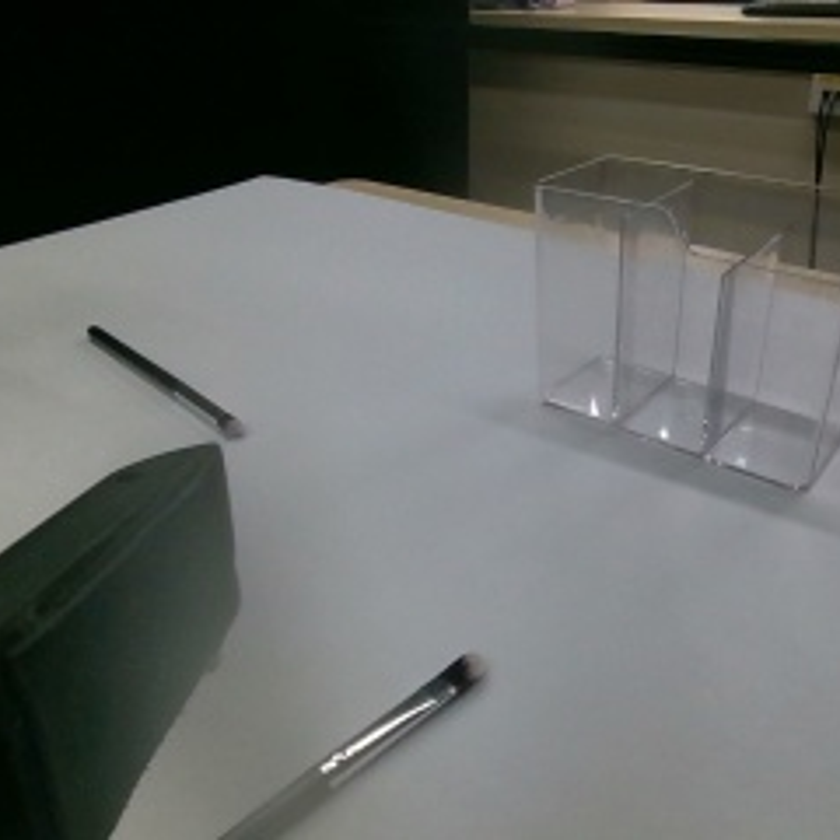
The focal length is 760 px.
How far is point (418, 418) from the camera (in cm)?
34.2
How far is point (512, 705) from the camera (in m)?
0.21
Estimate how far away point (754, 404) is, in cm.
28.4
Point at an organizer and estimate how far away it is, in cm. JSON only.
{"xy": [701, 264], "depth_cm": 27.1}
